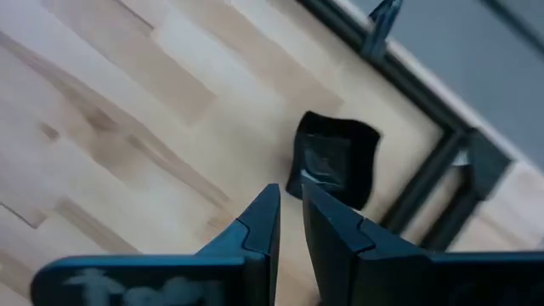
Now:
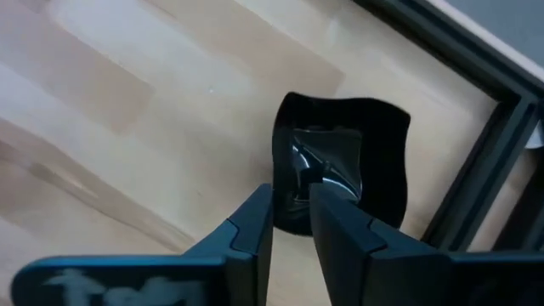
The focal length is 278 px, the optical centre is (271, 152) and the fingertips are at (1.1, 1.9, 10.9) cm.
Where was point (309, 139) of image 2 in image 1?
[316, 143]
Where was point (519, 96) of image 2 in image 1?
[453, 130]
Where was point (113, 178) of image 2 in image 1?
[183, 154]
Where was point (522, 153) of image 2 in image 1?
[452, 167]
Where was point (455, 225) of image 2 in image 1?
[404, 211]
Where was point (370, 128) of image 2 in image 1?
[355, 140]
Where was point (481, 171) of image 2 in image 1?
[425, 176]
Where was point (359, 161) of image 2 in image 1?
[346, 161]
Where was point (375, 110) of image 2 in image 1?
[360, 129]
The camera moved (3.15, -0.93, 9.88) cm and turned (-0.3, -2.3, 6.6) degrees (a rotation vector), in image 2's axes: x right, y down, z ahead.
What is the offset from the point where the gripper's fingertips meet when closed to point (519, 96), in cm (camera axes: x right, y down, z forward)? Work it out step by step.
In image 1: (453, 130)
Lens distortion: small
Without the rotation = (453, 130) rotated by (0.3, 2.3, -6.6) degrees = (466, 106)
Disparity in x = 466 - 519 = -53 px
Pixels from centre = 466 - 271 = 195 px
Depth = (focal length × move right - pixels from centre × move ahead) / disparity = (278 × 3.15 - 195 × 9.88) / (-53) = (875.7 - 1926.6) / (-53) = -1050.9 / (-53) = 19.8 cm
Right of the camera ≈ 18.0 cm
Down from the camera ≈ -4.1 cm
Offset = (right, down, depth) - fingertips = (18.0, -4.1, 19.8) - (1.1, 1.9, 10.9) = (16.9, -6.0, 8.9) cm
Is that point where the fingertips would close? no
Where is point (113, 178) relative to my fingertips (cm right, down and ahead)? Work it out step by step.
In image 1: (183, 154)
Lens distortion: small
Without the rotation = (183, 154) rotated by (0.3, 2.3, -6.6) degrees = (196, 162)
Disparity in x = 196 - 113 = 83 px
Pixels from centre = 196 - 271 = -75 px
Depth = (focal length × move right - pixels from centre × move ahead) / disparity = (278 × 3.15 - (-75) × 9.88) / 83 = (875.7 - (-741)) / 83 = 1616.7 / 83 = 19.5 cm
Right of the camera = (x - centre x) × depth / focal length = (113 - 271) × 19.5 / 278 = -11.1 cm
Down from the camera = (y - centre y) × depth / focal length = (178 - 152) × 19.5 / 278 = 1.8 cm
Offset = (right, down, depth) - fingertips = (-11.1, 1.8, 19.5) - (1.1, 1.9, 10.9) = (-12.2, -0.1, 8.6) cm
Is that point where the fingertips would close? no
